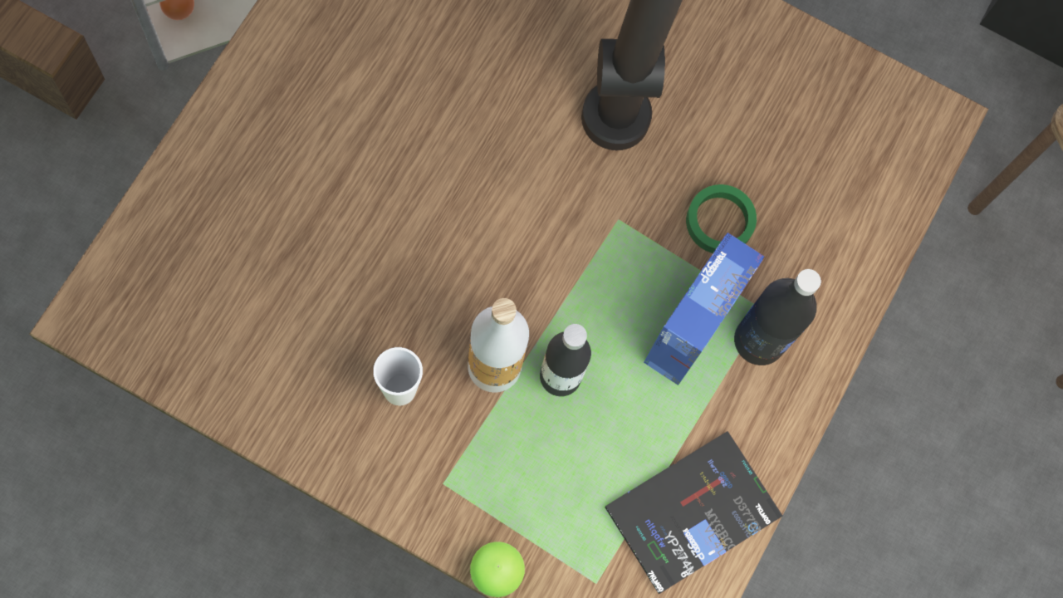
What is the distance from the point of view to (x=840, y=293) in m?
2.256

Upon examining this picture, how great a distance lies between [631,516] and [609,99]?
587 mm

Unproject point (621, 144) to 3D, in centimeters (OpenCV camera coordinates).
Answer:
(13.3, -22.7, 227.0)

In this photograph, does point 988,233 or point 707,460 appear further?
point 988,233

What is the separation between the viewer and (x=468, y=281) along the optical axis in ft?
7.300

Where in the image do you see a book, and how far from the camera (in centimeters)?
[693,512], 213.7 centimeters

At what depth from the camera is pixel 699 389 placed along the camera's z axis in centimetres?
220.2

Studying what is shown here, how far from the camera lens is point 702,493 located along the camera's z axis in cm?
214.5

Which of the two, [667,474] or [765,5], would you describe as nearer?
[667,474]

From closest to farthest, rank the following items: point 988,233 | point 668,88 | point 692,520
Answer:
point 692,520 < point 668,88 < point 988,233

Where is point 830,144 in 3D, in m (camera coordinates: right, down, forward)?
(0.450, -0.233, 2.320)

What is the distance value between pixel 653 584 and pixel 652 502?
111 millimetres

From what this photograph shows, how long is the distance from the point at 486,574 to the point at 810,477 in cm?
102.2

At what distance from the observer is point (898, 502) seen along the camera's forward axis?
2.884 metres

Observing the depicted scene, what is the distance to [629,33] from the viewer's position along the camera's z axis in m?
1.952

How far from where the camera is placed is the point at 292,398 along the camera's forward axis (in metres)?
2.162

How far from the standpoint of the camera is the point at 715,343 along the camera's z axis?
222.2 cm

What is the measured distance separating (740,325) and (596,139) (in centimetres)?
35.0
